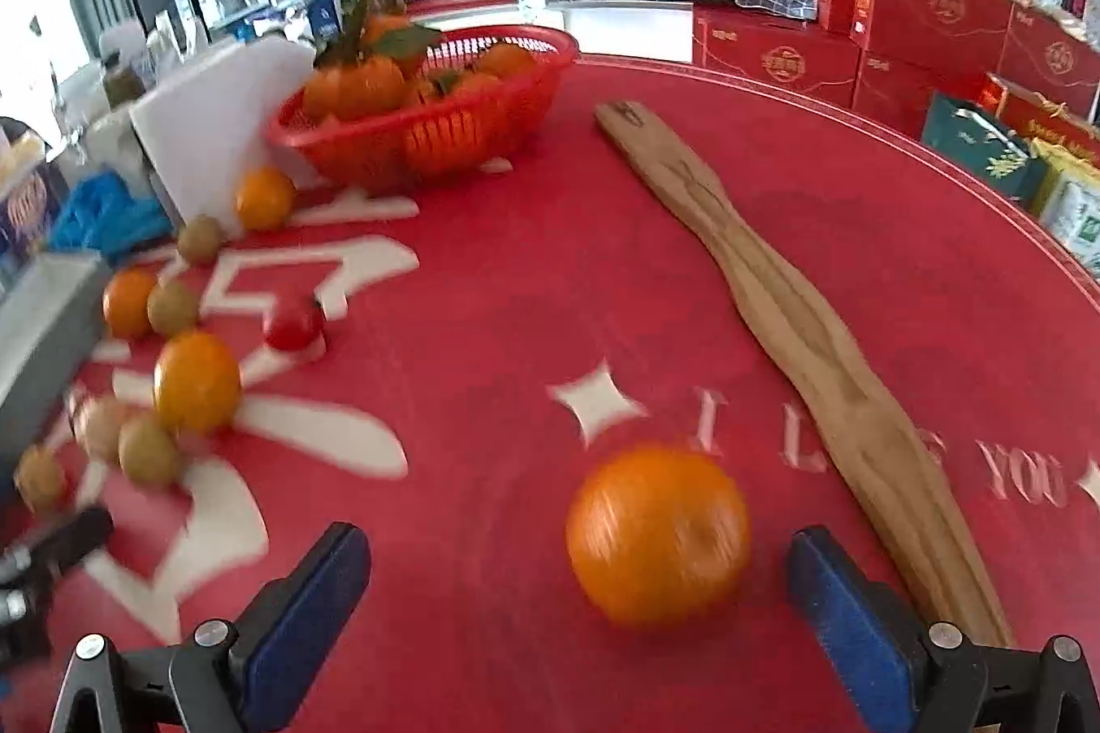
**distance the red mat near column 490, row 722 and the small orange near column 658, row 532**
It's about 59mm.

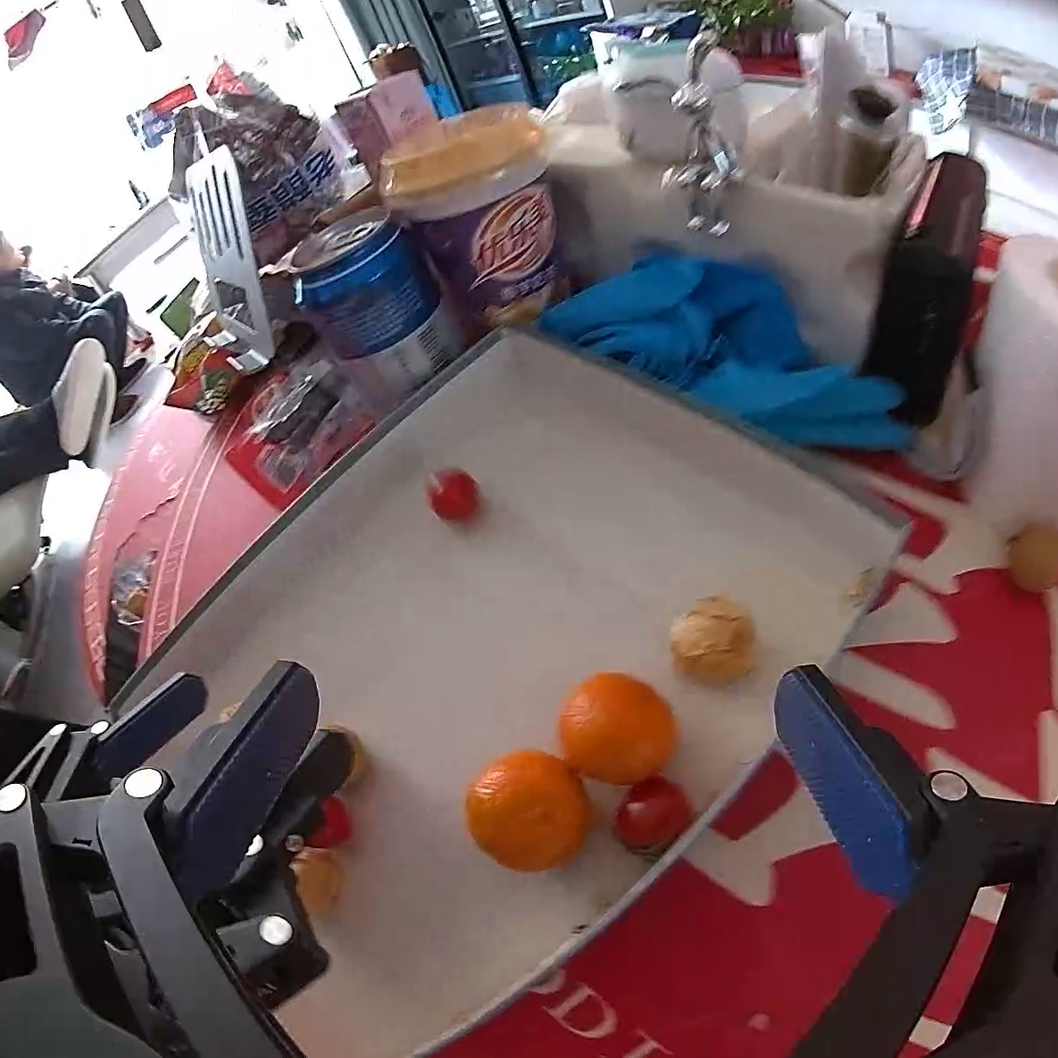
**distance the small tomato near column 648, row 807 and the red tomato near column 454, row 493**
It's about 147mm.

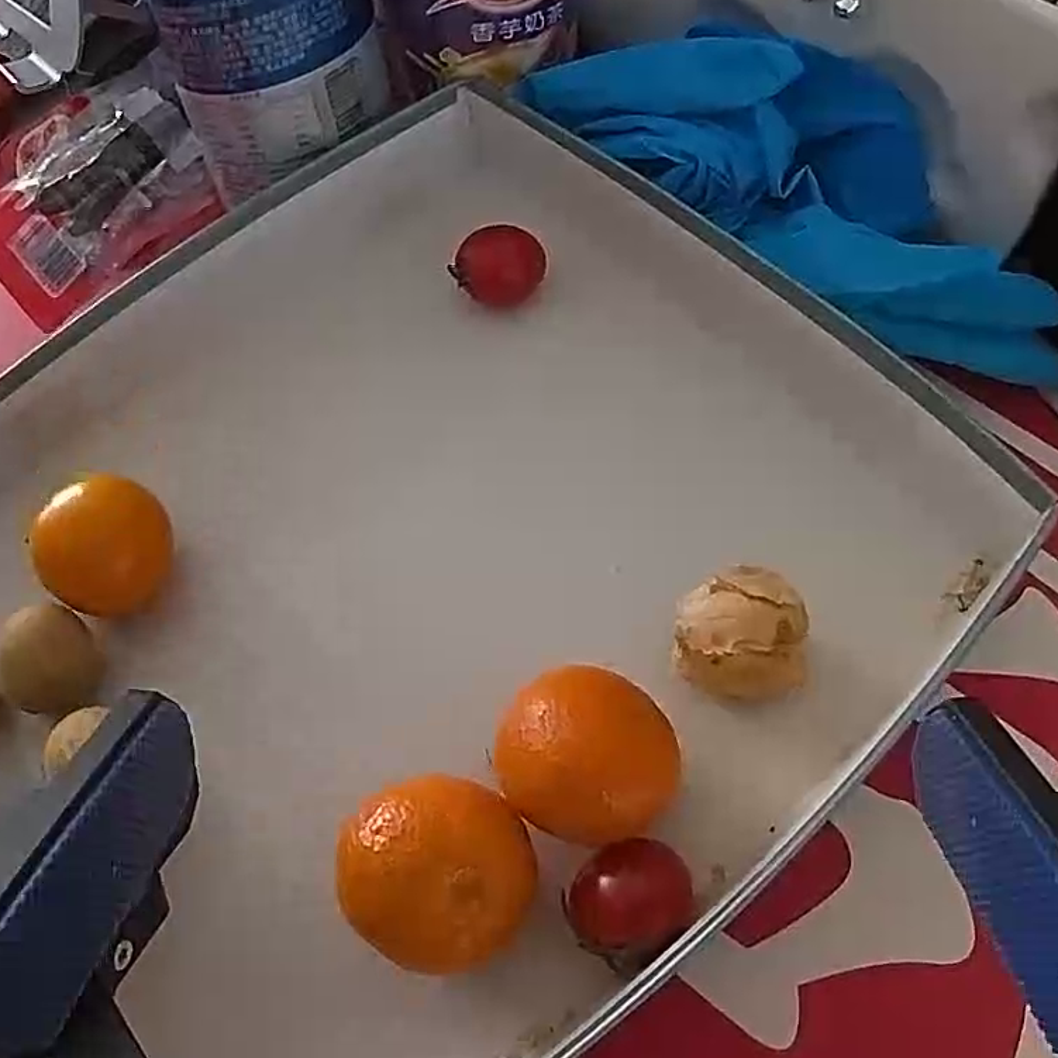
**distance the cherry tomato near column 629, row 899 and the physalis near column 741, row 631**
It's about 56mm.

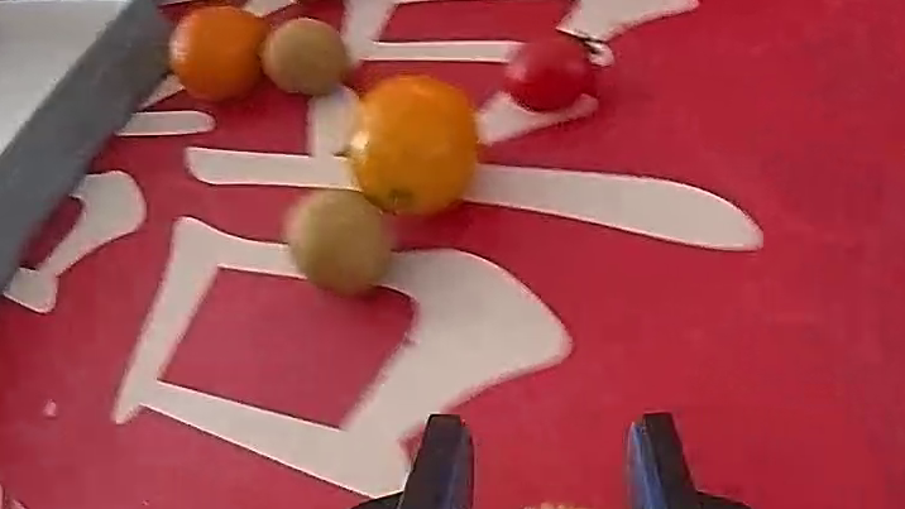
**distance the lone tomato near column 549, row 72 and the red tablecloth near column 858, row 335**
It's about 102mm.

